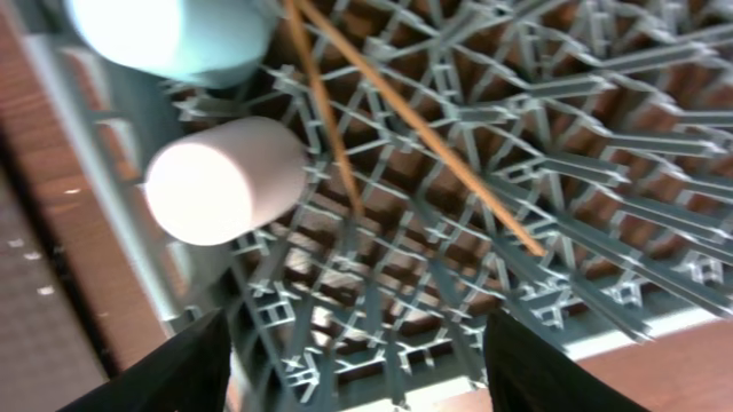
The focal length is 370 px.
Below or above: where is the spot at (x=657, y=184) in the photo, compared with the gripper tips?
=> Above.
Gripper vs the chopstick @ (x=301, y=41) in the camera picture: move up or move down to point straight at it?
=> Up.
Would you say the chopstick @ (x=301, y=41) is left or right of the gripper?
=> Left.
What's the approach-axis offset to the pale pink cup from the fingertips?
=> 10.1 cm.
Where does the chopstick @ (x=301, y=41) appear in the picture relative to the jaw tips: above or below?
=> Above.
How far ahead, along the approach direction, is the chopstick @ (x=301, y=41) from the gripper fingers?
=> 20.3 cm.
